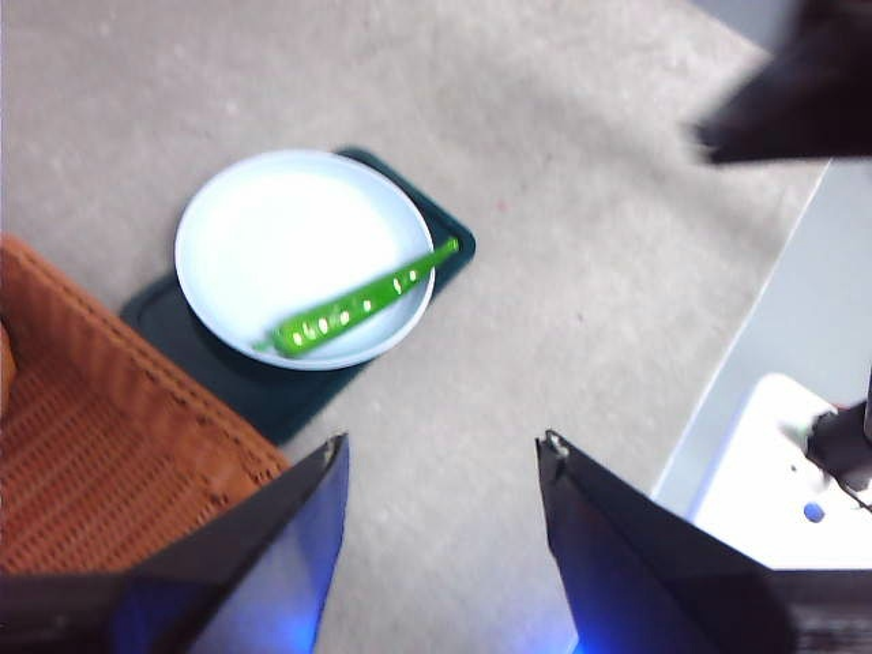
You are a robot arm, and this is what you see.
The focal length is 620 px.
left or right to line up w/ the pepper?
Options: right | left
left

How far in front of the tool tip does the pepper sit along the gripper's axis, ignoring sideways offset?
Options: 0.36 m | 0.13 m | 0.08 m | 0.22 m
0.36 m

